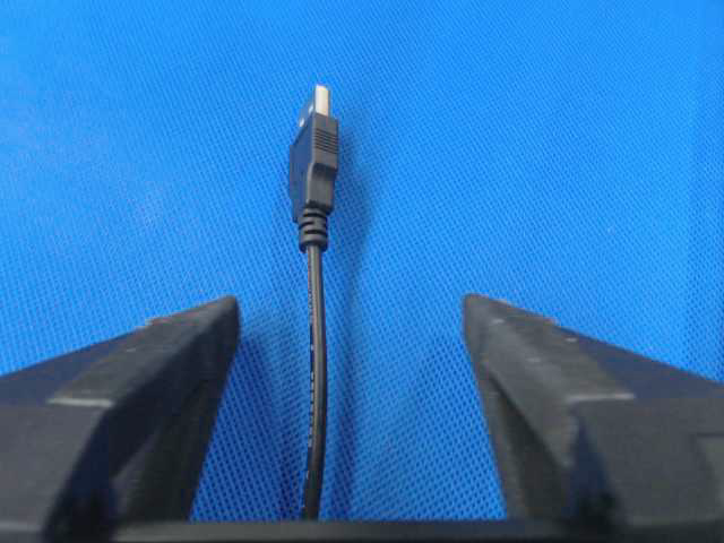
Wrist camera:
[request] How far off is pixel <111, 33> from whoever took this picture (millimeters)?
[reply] 209mm
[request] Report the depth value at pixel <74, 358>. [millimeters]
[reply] 110mm
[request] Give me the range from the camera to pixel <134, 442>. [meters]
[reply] 0.098m
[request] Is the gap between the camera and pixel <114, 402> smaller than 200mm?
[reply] yes
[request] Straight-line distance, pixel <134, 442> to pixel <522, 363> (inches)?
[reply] 2.3in
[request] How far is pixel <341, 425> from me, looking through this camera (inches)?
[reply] 6.3in
